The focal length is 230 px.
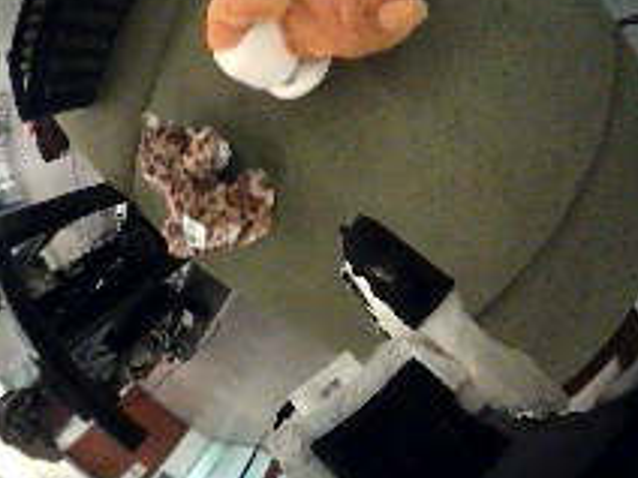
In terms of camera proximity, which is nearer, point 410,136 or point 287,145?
point 410,136

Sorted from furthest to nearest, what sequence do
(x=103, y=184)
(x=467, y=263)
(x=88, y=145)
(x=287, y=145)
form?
(x=103, y=184) → (x=88, y=145) → (x=467, y=263) → (x=287, y=145)

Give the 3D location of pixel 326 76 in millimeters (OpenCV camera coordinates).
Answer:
(12, -149, 177)

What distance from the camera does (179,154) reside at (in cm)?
17.3

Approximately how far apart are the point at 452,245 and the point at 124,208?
707 mm

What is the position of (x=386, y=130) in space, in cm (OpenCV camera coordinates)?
(6.6, -9.8, 19.4)

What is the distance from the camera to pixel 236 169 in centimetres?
23.9

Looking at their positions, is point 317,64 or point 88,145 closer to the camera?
point 317,64

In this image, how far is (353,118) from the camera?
0.634ft

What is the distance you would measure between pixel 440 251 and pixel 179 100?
36.1 cm

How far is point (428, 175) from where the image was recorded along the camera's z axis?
0.678ft

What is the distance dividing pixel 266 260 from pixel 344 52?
248 mm

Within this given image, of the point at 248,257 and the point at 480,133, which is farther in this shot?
the point at 248,257

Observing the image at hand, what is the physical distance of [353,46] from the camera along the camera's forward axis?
0.370 ft

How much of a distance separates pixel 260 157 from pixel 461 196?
21.5 centimetres

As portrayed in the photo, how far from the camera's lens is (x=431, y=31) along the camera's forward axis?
141mm

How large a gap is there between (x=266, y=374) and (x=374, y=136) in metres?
1.474

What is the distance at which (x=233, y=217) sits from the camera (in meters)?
0.175

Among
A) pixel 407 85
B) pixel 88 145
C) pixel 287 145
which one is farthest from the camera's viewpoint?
pixel 88 145

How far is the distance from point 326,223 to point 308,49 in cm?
17.2

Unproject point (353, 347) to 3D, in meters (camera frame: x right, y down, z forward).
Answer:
(0.056, 0.168, 0.346)

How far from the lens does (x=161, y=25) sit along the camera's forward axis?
165 millimetres

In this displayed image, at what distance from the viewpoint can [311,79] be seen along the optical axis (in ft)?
0.485
